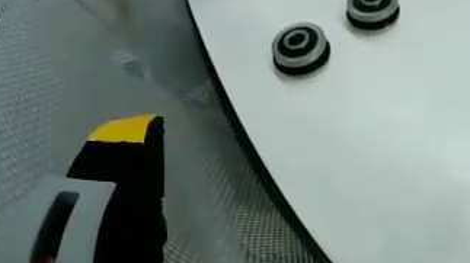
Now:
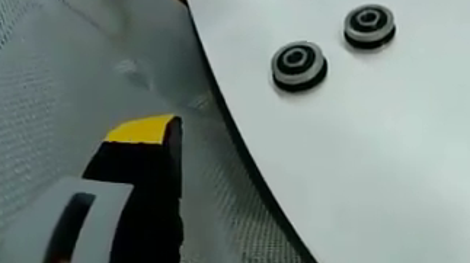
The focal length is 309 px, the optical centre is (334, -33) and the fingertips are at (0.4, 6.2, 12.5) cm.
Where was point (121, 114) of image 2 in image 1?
[113, 106]
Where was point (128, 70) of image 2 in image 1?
[124, 60]
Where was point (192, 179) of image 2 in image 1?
[188, 173]
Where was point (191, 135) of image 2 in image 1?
[189, 127]
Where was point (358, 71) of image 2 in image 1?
[362, 53]
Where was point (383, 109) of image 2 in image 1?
[389, 92]
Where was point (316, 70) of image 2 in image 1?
[319, 52]
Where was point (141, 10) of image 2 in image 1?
[138, 2]
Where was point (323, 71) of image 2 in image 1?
[326, 54]
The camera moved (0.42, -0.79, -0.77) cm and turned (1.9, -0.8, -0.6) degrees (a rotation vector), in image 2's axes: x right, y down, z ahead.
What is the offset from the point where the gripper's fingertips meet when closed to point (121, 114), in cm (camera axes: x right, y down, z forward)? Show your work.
Match in image 1: (113, 106)
Lens distortion: too large to triangulate
Depth by eye ≈ 15.6 cm
Right of the camera ≈ -14.6 cm
Down from the camera ≈ 10.1 cm
From the fingertips = (right, down, depth) - fingertips = (-14.6, 10.1, 15.6) - (0.4, 6.2, 12.5) = (-15.0, 3.9, 3.1) cm
Between the fingers? no
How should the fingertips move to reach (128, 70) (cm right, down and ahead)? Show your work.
Match in image 1: (124, 60)
Lens distortion: too large to triangulate
Depth by eye ≈ 19.8 cm
Right of the camera ≈ -16.6 cm
Down from the camera ≈ 8.3 cm
From the fingertips = (right, down, depth) - fingertips = (-16.6, 8.3, 19.8) - (0.4, 6.2, 12.5) = (-17.0, 2.1, 7.3) cm
Between the fingers? no
